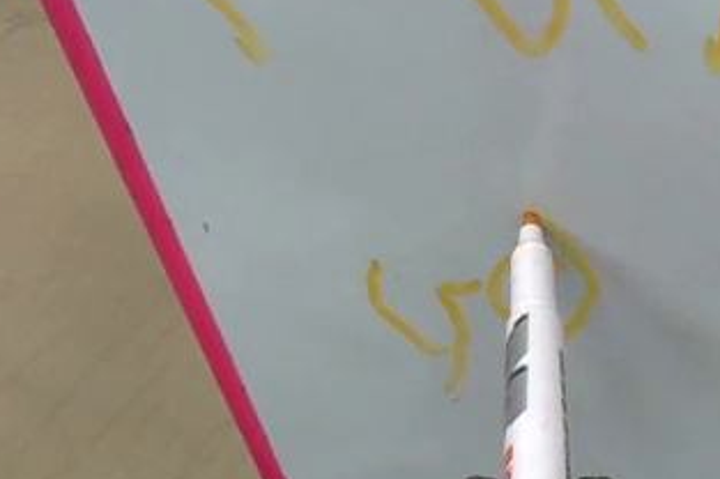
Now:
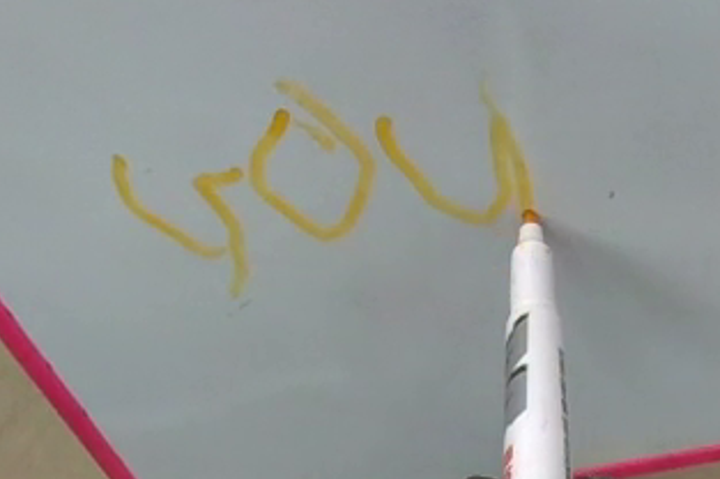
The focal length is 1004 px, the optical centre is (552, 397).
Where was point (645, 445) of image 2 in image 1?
out of view
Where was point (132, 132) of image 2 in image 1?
[392, 241]
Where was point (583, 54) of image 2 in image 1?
out of view
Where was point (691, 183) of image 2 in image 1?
out of view
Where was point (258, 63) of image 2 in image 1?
[517, 193]
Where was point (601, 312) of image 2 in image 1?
out of view
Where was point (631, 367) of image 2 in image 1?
out of view
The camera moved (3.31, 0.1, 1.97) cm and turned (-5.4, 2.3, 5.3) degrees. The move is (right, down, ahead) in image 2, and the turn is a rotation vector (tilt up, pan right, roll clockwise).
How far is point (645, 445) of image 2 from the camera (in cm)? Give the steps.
Same point in image 1: out of view, so can't triangulate
Depth by eye ≈ 25.0 cm
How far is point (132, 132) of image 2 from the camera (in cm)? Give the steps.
Same point in image 1: (392, 241)
Lens distortion: small
Corrected for the turn = (392, 241) rotated by (5.4, -2.3, -5.3) degrees = (328, 159)
Parallax in x = 328 - 132 = 196 px
Pixels from centre = 328 - 552 = -224 px
Depth = (focal length * move right - pixels from centre * move ahead) / parallax = (1004 * 3.31 - (-224) * 1.97) / 196 = (3323.24 - (-441.28)) / 196 = 3764.52 / 196 = 19.2 cm
